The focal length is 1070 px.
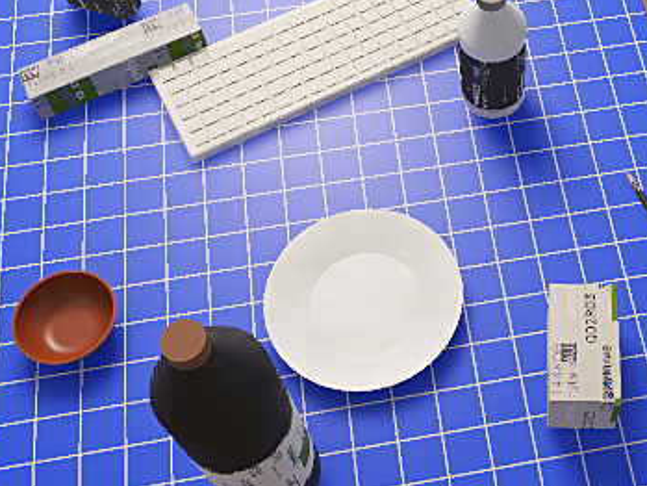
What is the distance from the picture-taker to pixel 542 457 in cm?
97.1

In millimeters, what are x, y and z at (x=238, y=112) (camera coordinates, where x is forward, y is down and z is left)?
(1181, -141, 90)

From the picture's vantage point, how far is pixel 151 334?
1.089m

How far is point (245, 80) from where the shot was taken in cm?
119.5

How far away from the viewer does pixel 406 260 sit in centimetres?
107.7

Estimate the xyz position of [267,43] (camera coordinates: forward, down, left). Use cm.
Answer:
(121.5, -22.2, 6.1)

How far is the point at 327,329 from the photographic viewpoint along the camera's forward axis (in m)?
1.058

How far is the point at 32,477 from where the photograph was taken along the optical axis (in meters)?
1.040

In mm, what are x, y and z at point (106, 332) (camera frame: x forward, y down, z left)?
(1062, 83, 198)

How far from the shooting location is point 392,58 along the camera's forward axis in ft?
3.886

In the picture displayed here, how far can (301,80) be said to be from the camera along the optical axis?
1189 millimetres

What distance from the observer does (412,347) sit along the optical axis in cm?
102.9
